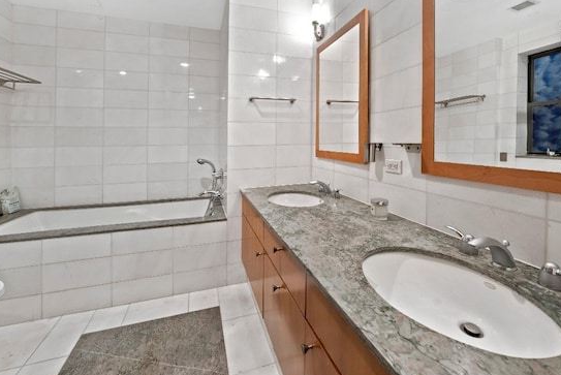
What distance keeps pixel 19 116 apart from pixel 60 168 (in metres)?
0.55

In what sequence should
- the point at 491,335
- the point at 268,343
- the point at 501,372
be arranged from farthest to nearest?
the point at 268,343, the point at 491,335, the point at 501,372

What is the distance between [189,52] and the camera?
2813mm

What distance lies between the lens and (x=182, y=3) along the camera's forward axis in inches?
90.9

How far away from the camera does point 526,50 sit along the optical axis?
745 mm

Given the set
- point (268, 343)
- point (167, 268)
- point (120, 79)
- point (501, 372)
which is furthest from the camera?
point (120, 79)

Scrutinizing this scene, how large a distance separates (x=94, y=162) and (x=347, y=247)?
2742mm

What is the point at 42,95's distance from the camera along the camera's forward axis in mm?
2435

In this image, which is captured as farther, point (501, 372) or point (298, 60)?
point (298, 60)

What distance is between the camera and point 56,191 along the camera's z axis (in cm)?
255

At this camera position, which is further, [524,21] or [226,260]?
[226,260]

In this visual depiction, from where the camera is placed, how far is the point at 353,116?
5.41 ft

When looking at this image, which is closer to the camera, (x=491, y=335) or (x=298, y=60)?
(x=491, y=335)

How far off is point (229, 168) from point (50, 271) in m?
1.40

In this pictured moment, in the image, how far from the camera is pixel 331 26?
75.2 inches

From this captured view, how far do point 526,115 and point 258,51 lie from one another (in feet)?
6.11

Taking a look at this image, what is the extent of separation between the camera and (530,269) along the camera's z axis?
0.77 m

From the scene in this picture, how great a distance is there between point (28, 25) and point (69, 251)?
212 cm

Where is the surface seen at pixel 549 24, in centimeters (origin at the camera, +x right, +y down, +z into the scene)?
(75, -46, 70)

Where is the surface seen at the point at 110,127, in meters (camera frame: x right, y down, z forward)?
(-1.72, -0.61, 2.65)

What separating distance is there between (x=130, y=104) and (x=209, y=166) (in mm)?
1000

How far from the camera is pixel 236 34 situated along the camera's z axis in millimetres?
2045

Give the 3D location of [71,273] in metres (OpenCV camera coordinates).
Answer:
(-1.47, 0.60, 1.88)
